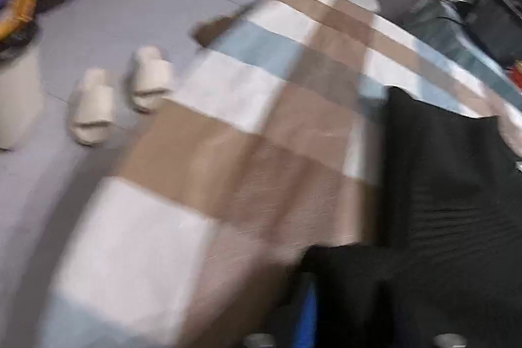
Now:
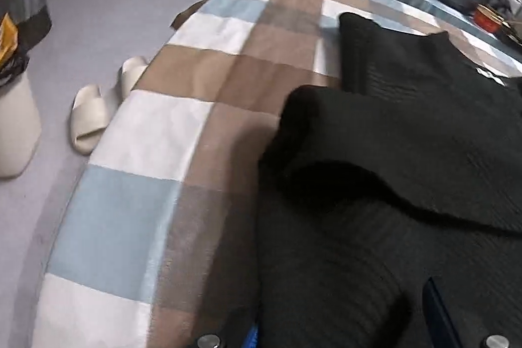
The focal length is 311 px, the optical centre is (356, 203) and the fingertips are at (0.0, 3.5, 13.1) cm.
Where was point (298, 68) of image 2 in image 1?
[328, 167]
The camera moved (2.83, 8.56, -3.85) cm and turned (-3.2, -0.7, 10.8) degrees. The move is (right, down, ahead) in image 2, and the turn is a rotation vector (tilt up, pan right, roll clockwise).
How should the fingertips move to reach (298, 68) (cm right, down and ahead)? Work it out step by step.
Match in image 1: (328, 167)
Lens distortion: too large to triangulate
Estimated depth ≈ 25.2 cm
Right of the camera ≈ -5.1 cm
Down from the camera ≈ -12.0 cm
Offset = (right, down, depth) − fingertips = (-5.1, -12.0, 25.2) − (0.0, 3.5, 13.1) = (-5.1, -15.5, 12.1) cm
Would closing now pinch that exact spot? no
